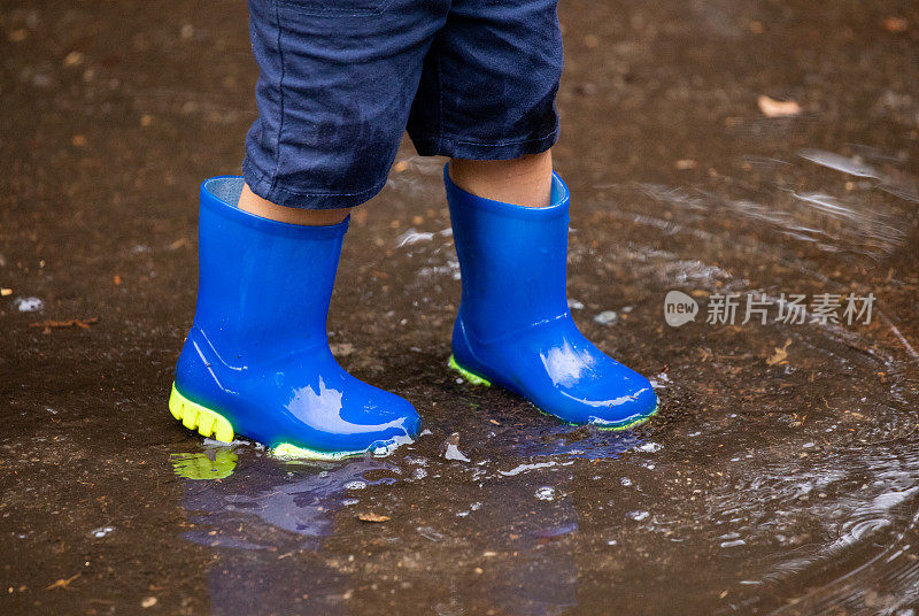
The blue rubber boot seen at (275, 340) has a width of 108 millimetres.
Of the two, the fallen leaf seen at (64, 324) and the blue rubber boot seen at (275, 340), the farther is the fallen leaf.
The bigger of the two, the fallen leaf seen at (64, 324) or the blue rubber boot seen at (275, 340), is the blue rubber boot.
